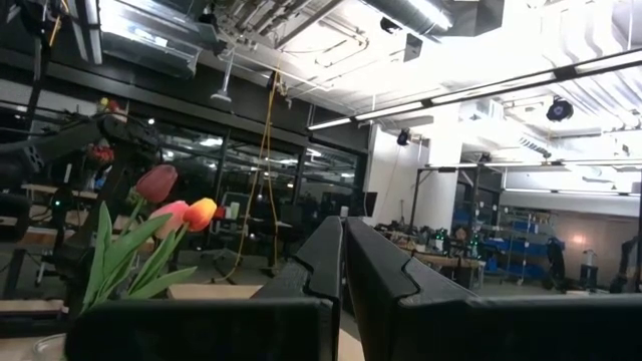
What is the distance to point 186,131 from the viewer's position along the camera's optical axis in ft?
14.980

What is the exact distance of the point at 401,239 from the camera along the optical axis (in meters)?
3.836

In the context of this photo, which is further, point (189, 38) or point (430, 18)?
point (189, 38)

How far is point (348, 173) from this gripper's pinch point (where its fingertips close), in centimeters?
522.6

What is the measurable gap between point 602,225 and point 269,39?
505.2cm

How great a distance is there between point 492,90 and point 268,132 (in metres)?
3.041

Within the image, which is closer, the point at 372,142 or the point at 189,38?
the point at 189,38

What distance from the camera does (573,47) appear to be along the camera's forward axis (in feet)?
8.219

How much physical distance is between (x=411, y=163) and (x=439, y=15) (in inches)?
117.11

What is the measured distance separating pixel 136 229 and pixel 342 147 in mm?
5003

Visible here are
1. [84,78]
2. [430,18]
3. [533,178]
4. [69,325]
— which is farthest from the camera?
[533,178]

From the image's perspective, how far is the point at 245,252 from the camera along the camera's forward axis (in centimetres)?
449.6

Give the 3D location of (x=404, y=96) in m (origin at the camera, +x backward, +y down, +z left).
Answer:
(-4.212, -1.040, -1.102)

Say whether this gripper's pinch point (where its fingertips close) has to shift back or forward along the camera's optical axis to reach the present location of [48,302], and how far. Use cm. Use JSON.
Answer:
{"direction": "forward", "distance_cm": 57.1}

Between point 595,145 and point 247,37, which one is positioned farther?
point 595,145

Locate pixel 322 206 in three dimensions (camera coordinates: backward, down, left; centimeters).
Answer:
(-508.4, 45.0, -4.5)

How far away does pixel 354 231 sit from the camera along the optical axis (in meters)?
0.092

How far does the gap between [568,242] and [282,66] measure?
15.271 ft

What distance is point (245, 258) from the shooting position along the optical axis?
4490mm

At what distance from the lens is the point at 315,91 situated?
467.6 cm

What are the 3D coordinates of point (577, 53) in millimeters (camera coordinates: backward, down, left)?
(-2514, -964, -2014)

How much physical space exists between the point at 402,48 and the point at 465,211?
275.7 cm

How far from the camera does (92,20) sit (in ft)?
10.339

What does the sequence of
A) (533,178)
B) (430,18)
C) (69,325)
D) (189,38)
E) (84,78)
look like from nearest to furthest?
(69,325) < (430,18) < (189,38) < (84,78) < (533,178)

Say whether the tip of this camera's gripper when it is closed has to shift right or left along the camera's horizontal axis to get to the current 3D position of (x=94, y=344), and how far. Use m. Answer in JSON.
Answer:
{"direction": "left", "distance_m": 0.035}

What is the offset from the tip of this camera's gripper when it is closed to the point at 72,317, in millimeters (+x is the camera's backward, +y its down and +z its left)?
(-489, 243, 469)

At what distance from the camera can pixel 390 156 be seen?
513.9 centimetres
